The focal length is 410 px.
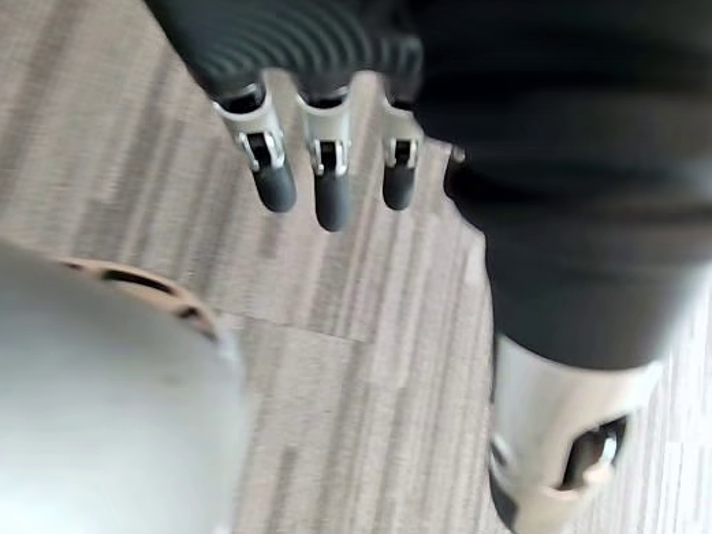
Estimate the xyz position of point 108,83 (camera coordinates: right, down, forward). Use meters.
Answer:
(-0.338, -0.250, 0.596)

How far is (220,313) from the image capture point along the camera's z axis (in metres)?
0.63

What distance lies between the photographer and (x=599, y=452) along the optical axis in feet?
0.22

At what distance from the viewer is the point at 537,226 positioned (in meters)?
0.06

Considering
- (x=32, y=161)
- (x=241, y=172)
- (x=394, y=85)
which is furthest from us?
(x=241, y=172)

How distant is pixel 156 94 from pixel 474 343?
71.0 centimetres

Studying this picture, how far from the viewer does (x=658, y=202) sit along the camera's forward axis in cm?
5.1

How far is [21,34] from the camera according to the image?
55.8cm

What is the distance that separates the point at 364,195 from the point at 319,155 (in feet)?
2.01

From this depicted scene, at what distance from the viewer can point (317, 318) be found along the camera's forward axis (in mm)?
699

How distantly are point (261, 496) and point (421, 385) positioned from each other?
337 millimetres

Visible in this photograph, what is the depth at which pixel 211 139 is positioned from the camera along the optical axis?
0.65m

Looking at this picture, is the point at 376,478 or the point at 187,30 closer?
the point at 187,30

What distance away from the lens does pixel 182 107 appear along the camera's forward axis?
0.64 meters

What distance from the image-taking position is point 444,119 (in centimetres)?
6.1

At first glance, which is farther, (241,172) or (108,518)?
(241,172)

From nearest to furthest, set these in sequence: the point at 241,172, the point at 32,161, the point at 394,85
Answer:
the point at 394,85 → the point at 32,161 → the point at 241,172

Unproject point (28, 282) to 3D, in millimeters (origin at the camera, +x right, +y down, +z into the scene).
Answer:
(-70, 3, 92)

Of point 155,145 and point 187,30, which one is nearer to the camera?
point 187,30

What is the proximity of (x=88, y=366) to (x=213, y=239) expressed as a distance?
572 millimetres

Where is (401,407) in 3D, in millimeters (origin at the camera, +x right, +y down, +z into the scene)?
(85, 264, 755)

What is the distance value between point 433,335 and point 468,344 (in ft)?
0.30

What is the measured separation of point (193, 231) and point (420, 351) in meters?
0.45
